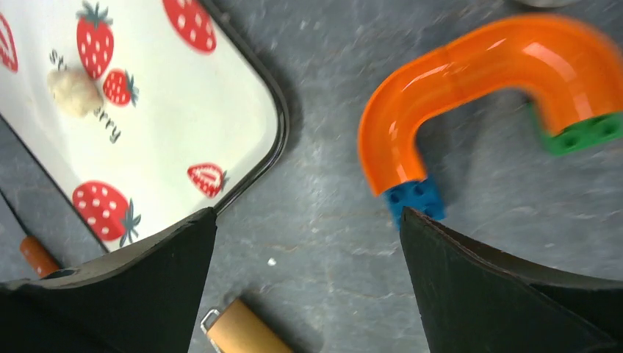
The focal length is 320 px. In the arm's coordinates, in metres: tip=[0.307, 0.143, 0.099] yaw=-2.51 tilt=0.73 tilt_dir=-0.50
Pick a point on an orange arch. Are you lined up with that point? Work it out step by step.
Orange arch: pixel (541, 54)
Spot straight below the gripper: (353, 173)
Error right in the image: about 0.097 m
Error up in the image: about 0.074 m
Image right, in the arm's axes = (cos(yaw), sin(yaw)) = (cos(-2.51), sin(-2.51)) = (-0.807, -0.590)
Image up, in the arm's axes = (-sin(yaw), cos(yaw)) = (0.590, -0.807)
Move = error right * image right + error up * image up = 0.097 * (-0.807, -0.590) + 0.074 * (0.590, -0.807) = (-0.035, -0.117) m
New position = tip + move = (0.307, 0.143) + (-0.035, -0.117) = (0.272, 0.026) m
Distance to move = sqrt((-0.035)^2 + (-0.117)^2) = 0.122 m
Lined up (within 0.02 m)? 0.122 >= 0.02, so no
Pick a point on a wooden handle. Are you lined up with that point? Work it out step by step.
Wooden handle: pixel (37, 257)
Spot straight below the gripper: (353, 173)
Error right in the image: about -0.395 m
Error up in the image: about -0.136 m
Image right, in the arm's axes = (cos(yaw), sin(yaw)) = (cos(-2.51), sin(-2.51)) = (-0.807, -0.590)
Image up, in the arm's axes = (-sin(yaw), cos(yaw)) = (0.590, -0.807)
Move = error right * image right + error up * image up = -0.395 * (-0.807, -0.590) + (-0.136) * (0.590, -0.807) = (0.239, 0.343) m
New position = tip + move = (0.307, 0.143) + (0.239, 0.343) = (0.546, 0.486) m
Distance to move = sqrt(0.239^2 + 0.343^2) = 0.418 m
Lined up (within 0.02 m)? 0.418 >= 0.02, so no
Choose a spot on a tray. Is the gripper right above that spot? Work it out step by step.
Tray: pixel (161, 156)
Spot straight below the gripper: (353, 173)
Error right in the image: about -0.179 m
Error up in the image: about 0.002 m
Image right, in the arm's axes = (cos(yaw), sin(yaw)) = (cos(-2.51), sin(-2.51)) = (-0.807, -0.590)
Image up, in the arm's axes = (-sin(yaw), cos(yaw)) = (0.590, -0.807)
Move = error right * image right + error up * image up = -0.179 * (-0.807, -0.590) + 0.002 * (0.590, -0.807) = (0.146, 0.104) m
New position = tip + move = (0.307, 0.143) + (0.146, 0.104) = (0.453, 0.247) m
Distance to move = sqrt(0.146^2 + 0.104^2) = 0.179 m
Lined up (within 0.02 m)? 0.179 >= 0.02, so no
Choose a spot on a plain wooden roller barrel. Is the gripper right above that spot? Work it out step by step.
Plain wooden roller barrel: pixel (241, 334)
Spot straight below the gripper: (353, 173)
Error right in the image: about -0.088 m
Error up in the image: about -0.144 m
Image right, in the arm's axes = (cos(yaw), sin(yaw)) = (cos(-2.51), sin(-2.51)) = (-0.807, -0.590)
Image up, in the arm's axes = (-sin(yaw), cos(yaw)) = (0.590, -0.807)
Move = error right * image right + error up * image up = -0.088 * (-0.807, -0.590) + (-0.144) * (0.590, -0.807) = (-0.014, 0.168) m
New position = tip + move = (0.307, 0.143) + (-0.014, 0.168) = (0.293, 0.311) m
Distance to move = sqrt((-0.014)^2 + 0.168^2) = 0.169 m
Lined up (within 0.02 m)? 0.169 >= 0.02, so no
